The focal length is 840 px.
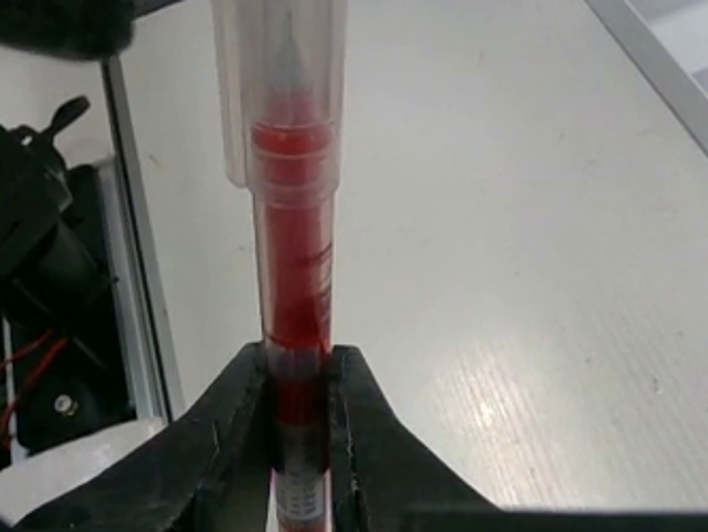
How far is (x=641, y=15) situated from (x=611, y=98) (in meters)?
0.064

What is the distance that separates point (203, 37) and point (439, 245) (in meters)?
0.274

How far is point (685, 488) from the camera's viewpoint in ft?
1.273

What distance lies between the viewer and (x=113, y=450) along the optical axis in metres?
0.449

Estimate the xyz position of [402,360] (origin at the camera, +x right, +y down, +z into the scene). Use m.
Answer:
(0.026, 0.051, 0.453)

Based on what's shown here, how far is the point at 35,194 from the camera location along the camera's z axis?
1.376ft

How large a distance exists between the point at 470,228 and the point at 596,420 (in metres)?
0.133

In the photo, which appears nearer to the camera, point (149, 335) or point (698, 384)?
point (698, 384)

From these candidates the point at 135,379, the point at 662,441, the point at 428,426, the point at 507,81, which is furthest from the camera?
the point at 507,81

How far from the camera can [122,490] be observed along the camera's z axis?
82mm

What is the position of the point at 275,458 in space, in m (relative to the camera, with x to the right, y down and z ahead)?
(-0.013, 0.031, 0.135)

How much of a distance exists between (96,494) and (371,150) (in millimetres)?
468

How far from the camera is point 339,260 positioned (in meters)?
0.498

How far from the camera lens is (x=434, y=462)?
0.302 feet

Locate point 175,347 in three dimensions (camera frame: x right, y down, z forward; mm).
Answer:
(-105, 48, 489)

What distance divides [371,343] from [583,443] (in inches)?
4.88

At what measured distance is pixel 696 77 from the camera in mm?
475

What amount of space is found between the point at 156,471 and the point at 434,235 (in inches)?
16.18

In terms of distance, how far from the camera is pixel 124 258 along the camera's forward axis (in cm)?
52.1

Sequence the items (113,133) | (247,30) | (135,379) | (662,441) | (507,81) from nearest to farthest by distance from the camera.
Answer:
(247,30)
(662,441)
(135,379)
(507,81)
(113,133)

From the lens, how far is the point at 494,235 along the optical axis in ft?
1.584

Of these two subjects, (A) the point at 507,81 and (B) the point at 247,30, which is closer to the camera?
(B) the point at 247,30

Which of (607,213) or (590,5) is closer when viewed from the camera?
(607,213)
